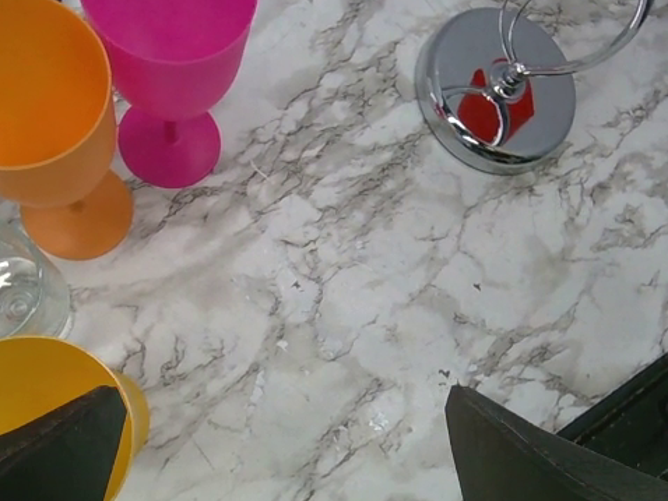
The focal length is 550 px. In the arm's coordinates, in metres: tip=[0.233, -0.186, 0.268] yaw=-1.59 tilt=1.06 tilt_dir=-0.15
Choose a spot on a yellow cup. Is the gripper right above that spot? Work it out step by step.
Yellow cup: at (14, 378)
Spot straight below the gripper: (217, 415)
Gap right in the picture ≈ -0.099 m
Gap up in the picture ≈ 0.012 m
Picture right, in the arm's axes = (cos(yaw), sin(yaw)) = (cos(-1.59), sin(-1.59)) = (-0.019, -1.000)
Picture up, in the arm's axes = (-sin(yaw), cos(yaw)) = (1.000, -0.019)
Move = gap right × picture right + gap up × picture up = -0.099 × (-0.019, -1.000) + 0.012 × (1.000, -0.019) = (0.014, 0.099) m
Goal = tip + move = (0.233, -0.186) + (0.014, 0.099) = (0.247, -0.087) m
Distance to move = √(0.014² + 0.099²) = 0.100 m
Lined up (within 0.02 m)? 0.100 ≥ 0.02, so no
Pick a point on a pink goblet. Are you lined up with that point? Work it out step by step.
Pink goblet: at (172, 39)
Spot straight below the gripper: (217, 415)
Gap right in the picture ≈ -0.041 m
Gap up in the picture ≈ 0.215 m
Picture right, in the arm's axes = (cos(yaw), sin(yaw)) = (cos(-1.59), sin(-1.59)) = (-0.019, -1.000)
Picture up, in the arm's axes = (-sin(yaw), cos(yaw)) = (1.000, -0.019)
Move = gap right × picture right + gap up × picture up = -0.041 × (-0.019, -1.000) + 0.215 × (1.000, -0.019) = (0.216, 0.037) m
Goal = tip + move = (0.233, -0.186) + (0.216, 0.037) = (0.449, -0.149) m
Distance to move = √(0.216² + 0.037²) = 0.219 m
Lined up (within 0.02 m)? 0.219 ≥ 0.02, so no
